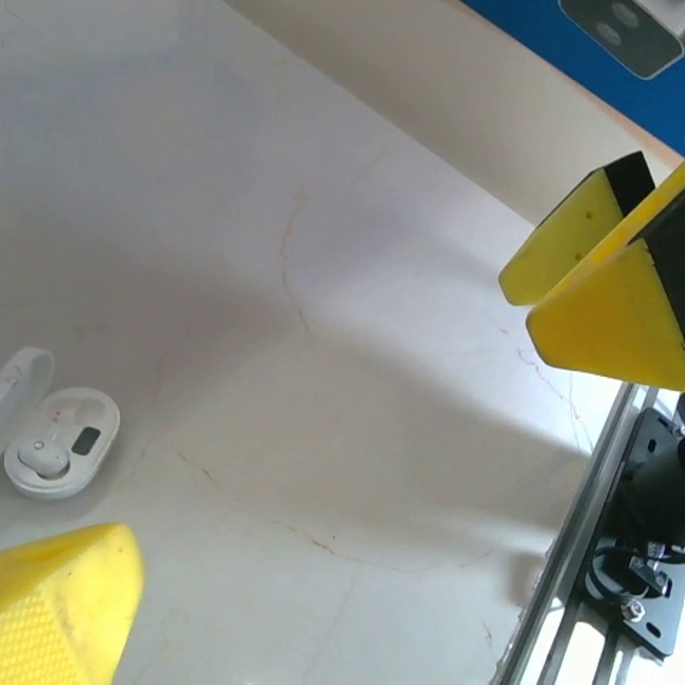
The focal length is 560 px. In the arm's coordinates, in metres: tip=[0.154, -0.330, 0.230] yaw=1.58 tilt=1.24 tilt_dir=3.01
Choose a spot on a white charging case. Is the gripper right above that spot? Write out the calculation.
White charging case: at (12, 414)
Spot straight below the gripper: below the image
Error right in the image ≈ -0.131 m
Error up in the image ≈ 0.116 m
Image right, in the arm's axes = (cos(yaw), sin(yaw)) = (cos(1.58), sin(1.58)) = (-0.009, 1.000)
Image up, in the arm's axes = (-sin(yaw), cos(yaw)) = (-1.000, -0.009)
Move = error right × image right + error up × image up = -0.131 × (-0.009, 1.000) + 0.116 × (-1.000, -0.009) = (-0.115, -0.132) m
Target = tip + move = (0.154, -0.330) + (-0.115, -0.132) = (0.039, -0.462) m
Length of the move = √((-0.115)² + (-0.132)²) = 0.175 m
Lined up (within 0.02 m)? 0.175 ≥ 0.02, so no
